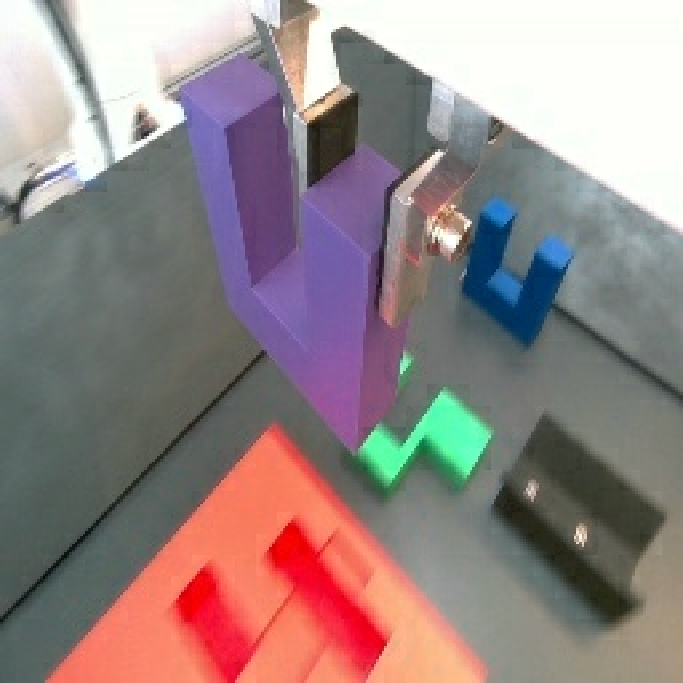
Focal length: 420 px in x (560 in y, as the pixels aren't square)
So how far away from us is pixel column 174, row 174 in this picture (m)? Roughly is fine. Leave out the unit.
0.43

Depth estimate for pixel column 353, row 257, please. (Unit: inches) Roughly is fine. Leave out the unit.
5

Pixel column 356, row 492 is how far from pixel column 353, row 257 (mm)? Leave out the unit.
312

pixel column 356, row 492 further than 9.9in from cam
yes

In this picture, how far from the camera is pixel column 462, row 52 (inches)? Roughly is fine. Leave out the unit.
3

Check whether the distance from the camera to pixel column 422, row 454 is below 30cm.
no

